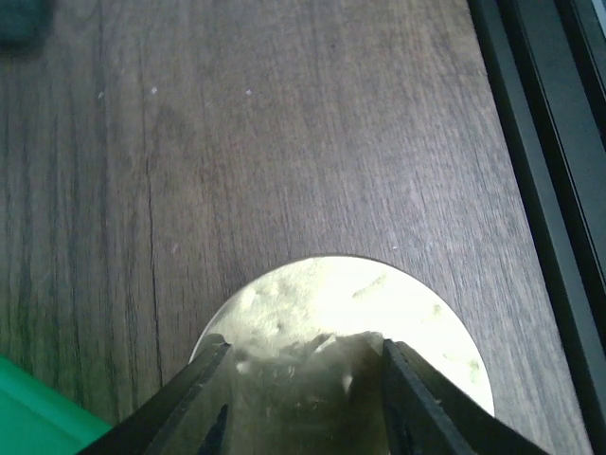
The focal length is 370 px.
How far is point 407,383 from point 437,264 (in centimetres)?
10.5

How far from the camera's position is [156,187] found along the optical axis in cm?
17.9

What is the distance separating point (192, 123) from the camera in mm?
186

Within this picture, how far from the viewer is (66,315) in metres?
0.17

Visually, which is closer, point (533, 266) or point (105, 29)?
point (533, 266)

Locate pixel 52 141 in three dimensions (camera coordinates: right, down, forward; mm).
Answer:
(-128, -45, 185)

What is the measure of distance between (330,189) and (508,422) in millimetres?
128

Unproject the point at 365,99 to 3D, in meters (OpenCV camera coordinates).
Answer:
(0.030, -0.067, 0.187)

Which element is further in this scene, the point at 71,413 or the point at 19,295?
the point at 19,295

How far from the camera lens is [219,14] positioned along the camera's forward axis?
0.650 ft

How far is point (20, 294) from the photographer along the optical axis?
170 mm

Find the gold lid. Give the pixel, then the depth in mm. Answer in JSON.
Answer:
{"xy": [350, 313], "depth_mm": 97}

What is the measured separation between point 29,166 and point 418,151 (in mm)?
193

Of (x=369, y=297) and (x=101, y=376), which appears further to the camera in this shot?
(x=101, y=376)

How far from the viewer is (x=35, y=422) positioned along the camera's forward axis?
0.13m

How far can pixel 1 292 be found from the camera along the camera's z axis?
0.558ft

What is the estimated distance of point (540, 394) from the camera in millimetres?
159

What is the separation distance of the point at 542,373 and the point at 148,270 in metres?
0.18
